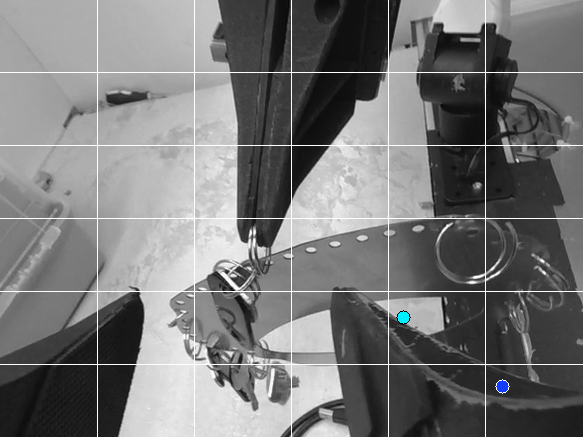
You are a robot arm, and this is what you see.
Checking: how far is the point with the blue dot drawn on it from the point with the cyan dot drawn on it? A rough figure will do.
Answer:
14in
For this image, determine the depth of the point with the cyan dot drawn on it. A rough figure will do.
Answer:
17in
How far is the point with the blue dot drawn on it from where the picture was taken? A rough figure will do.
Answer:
3in
